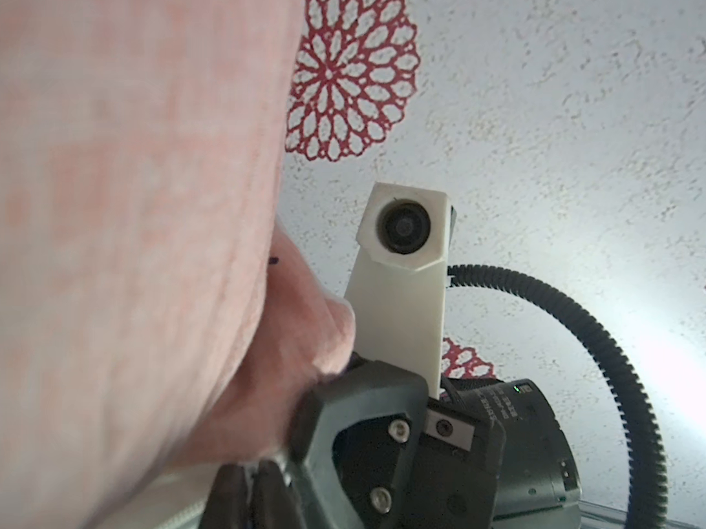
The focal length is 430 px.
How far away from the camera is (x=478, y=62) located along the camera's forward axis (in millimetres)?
428

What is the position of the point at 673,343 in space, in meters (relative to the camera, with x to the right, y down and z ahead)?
(0.350, 0.081, 0.576)

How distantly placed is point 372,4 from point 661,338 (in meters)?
0.47

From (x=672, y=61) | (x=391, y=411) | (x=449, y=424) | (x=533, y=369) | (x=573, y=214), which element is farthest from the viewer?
(x=533, y=369)

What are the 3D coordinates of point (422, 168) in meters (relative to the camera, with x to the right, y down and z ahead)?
(0.067, -0.096, 0.471)

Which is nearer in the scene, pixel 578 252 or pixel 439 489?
pixel 439 489

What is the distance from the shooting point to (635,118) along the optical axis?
461 mm

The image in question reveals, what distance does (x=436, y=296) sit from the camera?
191mm

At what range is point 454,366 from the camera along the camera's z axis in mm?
593

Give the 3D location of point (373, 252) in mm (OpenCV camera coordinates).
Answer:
(7, -5, 192)

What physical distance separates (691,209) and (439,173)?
0.25 meters

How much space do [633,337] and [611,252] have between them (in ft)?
0.36

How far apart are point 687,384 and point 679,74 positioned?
13.52 inches

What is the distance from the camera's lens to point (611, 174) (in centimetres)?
48.5

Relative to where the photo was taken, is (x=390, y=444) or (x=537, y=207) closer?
(x=390, y=444)

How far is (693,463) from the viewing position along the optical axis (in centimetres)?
66.2

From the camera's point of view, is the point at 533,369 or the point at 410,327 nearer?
the point at 410,327

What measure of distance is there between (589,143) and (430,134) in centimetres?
15.1

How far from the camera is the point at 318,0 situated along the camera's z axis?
1.289ft

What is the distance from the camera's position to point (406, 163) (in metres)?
0.47

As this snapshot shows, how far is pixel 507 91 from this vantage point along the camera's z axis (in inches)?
17.42

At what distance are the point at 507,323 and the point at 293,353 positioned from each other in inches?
19.43

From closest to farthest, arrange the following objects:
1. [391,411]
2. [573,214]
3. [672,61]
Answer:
[391,411] → [672,61] → [573,214]
